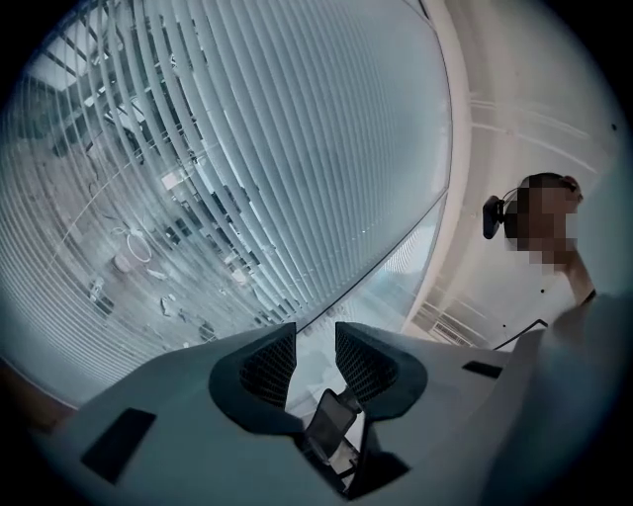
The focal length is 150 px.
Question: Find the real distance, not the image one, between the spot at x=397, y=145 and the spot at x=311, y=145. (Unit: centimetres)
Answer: About 29.2cm.

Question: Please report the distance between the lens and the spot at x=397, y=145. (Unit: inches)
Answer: Roughly 13.6in.

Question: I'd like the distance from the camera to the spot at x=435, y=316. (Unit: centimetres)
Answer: Estimated at 248.5cm.

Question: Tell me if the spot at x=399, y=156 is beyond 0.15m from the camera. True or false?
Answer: True.

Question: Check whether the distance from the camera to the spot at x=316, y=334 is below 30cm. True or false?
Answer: False.

